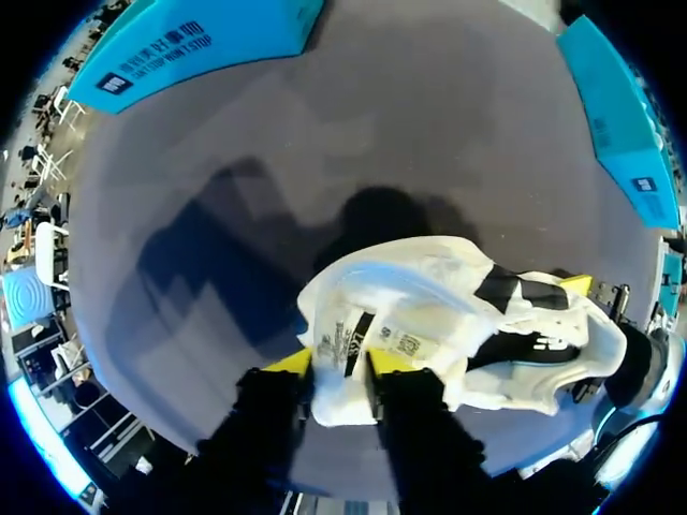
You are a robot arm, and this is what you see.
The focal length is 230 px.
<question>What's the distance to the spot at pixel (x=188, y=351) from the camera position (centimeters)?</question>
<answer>around 20.7cm</answer>
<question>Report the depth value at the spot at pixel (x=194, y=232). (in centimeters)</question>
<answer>around 18.6cm</answer>
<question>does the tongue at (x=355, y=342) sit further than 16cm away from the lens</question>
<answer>no</answer>
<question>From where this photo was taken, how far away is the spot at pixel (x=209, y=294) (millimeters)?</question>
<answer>around 193mm</answer>
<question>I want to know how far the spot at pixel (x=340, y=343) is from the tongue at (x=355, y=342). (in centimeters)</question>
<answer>around 0.8cm</answer>
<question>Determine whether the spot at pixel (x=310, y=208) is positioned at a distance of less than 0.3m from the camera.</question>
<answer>yes</answer>
